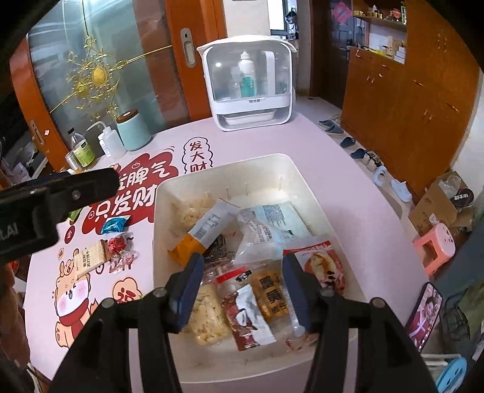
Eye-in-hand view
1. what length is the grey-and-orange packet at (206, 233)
13.1cm.
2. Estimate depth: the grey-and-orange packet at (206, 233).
27.4cm.
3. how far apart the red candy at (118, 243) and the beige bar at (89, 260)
10.8cm.
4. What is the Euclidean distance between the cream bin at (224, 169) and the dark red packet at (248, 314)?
23.8cm.
